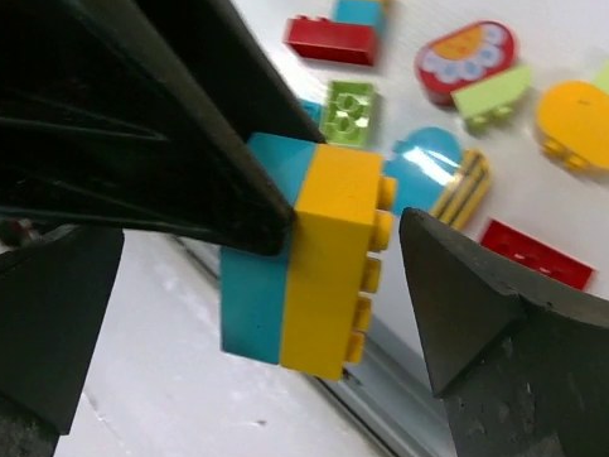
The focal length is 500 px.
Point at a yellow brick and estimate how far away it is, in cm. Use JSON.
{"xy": [341, 226], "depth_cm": 12.5}
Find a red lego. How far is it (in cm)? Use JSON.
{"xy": [501, 239], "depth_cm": 30.2}
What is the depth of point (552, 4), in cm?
33.2
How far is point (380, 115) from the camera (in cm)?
36.2
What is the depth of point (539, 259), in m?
0.293
